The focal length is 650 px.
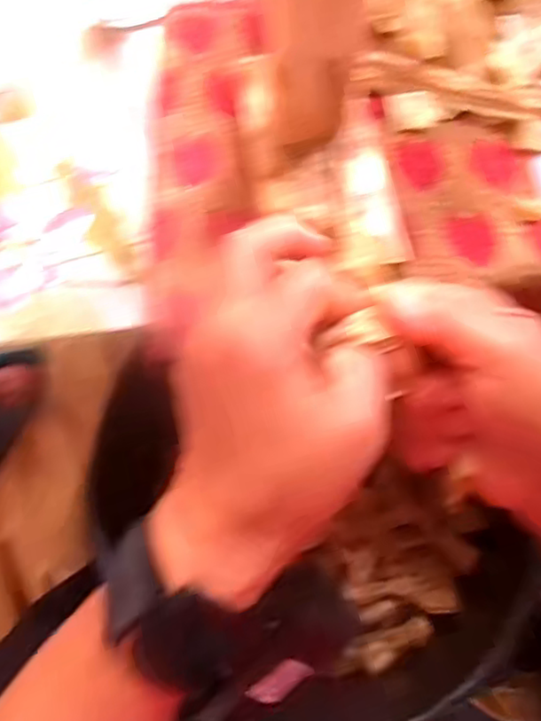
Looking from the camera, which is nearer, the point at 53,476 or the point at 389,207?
the point at 389,207

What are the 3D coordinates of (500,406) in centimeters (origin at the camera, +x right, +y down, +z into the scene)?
(8.7, 1.5, 25.4)

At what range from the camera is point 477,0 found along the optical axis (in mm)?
378

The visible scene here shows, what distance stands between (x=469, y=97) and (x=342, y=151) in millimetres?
93

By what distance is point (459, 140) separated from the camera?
37.6cm

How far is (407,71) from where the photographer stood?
1.237ft

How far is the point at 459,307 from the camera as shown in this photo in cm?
26.4

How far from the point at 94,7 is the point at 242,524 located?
1.131 ft

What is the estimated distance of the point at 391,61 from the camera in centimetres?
37.7

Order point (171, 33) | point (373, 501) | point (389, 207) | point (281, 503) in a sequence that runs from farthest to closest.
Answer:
point (373, 501) → point (171, 33) → point (389, 207) → point (281, 503)

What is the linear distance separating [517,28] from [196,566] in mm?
364

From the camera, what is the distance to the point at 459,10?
0.372 meters

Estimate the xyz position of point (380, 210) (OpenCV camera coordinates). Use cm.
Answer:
(6.1, -8.4, 35.1)

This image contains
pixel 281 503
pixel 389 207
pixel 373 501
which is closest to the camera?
pixel 281 503

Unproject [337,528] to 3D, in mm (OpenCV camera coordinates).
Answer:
(51, 123, 529)

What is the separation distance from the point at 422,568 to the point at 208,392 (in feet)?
1.174

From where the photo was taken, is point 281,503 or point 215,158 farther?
point 215,158

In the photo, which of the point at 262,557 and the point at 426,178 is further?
the point at 426,178

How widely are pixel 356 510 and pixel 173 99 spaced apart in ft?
1.125

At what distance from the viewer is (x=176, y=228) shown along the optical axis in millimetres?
362

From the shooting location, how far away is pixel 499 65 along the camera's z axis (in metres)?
0.377

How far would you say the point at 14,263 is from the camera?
356 millimetres

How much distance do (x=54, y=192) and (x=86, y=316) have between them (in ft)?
0.264
